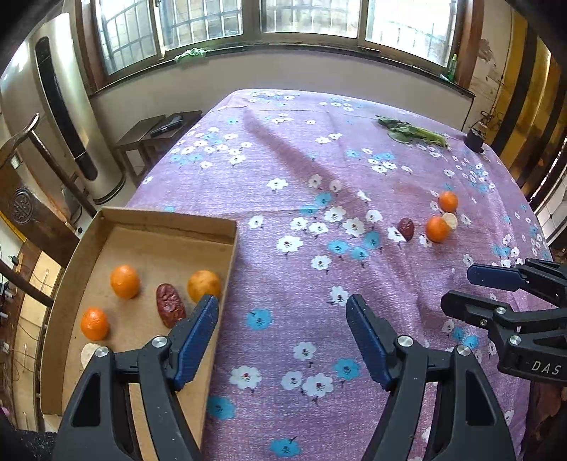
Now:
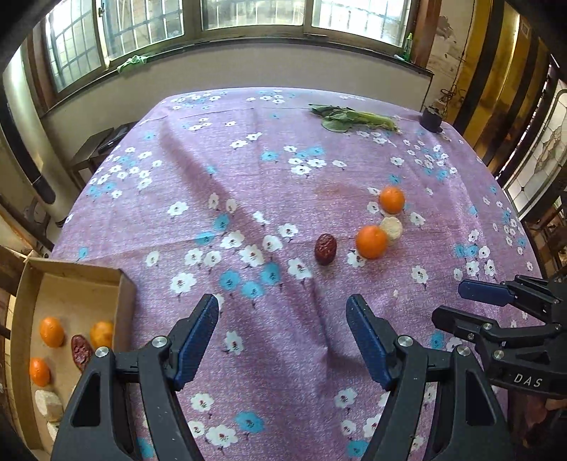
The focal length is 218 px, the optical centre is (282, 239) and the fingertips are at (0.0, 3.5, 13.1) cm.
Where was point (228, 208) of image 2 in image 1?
[332, 187]
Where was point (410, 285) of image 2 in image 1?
[462, 267]
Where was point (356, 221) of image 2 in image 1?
[423, 214]
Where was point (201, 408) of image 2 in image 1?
[302, 357]
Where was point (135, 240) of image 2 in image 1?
[235, 205]
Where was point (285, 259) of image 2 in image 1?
[385, 227]
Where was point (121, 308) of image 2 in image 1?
[234, 257]
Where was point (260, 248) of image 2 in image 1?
[363, 220]
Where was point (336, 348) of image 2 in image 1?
[421, 300]
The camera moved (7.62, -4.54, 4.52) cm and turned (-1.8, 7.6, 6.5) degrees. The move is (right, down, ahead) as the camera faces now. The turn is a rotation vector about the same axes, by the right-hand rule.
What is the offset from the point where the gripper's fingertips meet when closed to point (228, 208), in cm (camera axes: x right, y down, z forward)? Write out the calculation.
In image 1: (332, 187)
Lens distortion: small
Corrected for the turn = (332, 187) rotated by (1.8, -7.6, -6.5) degrees = (296, 177)
Shift in x = 296 - 228 = 68 px
Pixels from centre = 296 - 282 = 14 px
Depth = (focal length * move right - pixels from centre * move ahead) / shift = (218 * 7.62 - 14 * 4.52) / 68 = (1661.16 - 63.28) / 68 = 1597.88 / 68 = 23.5 cm
Right of the camera ~ -6.0 cm
Down from the camera ~ -3.4 cm
Offset = (right, down, depth) - fingertips = (-6.0, -3.4, 23.5) - (0.0, 3.5, 13.1) = (-6.0, -6.9, 10.4) cm
Between the fingers? no
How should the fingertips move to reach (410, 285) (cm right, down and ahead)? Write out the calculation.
In image 1: (462, 267)
Lens distortion: too large to triangulate
Estimated depth ~ 20.4 cm
Right of the camera ~ 13.9 cm
Down from the camera ~ 5.1 cm
Offset = (right, down, depth) - fingertips = (13.9, 5.1, 20.4) - (0.0, 3.5, 13.1) = (13.9, 1.6, 7.3) cm
Between the fingers? no
